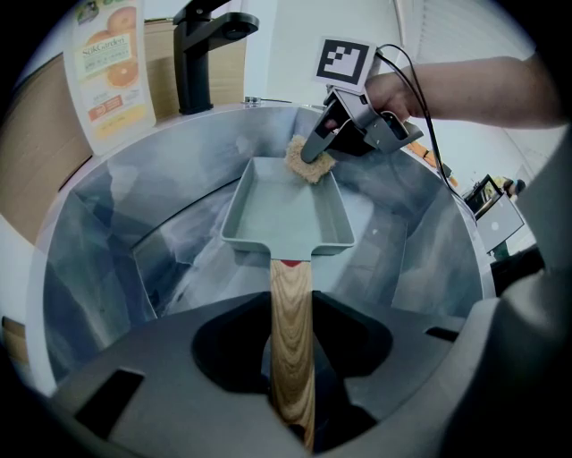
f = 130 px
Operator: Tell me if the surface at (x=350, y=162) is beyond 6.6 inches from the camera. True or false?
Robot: true
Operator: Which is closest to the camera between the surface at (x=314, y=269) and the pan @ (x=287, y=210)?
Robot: the surface at (x=314, y=269)
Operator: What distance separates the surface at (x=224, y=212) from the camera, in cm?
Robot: 21.0 centimetres
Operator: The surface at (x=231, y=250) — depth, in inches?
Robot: 6.7 inches
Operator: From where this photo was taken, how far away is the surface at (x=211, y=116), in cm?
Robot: 14.3 centimetres
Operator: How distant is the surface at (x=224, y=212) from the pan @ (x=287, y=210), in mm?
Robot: 104 millimetres
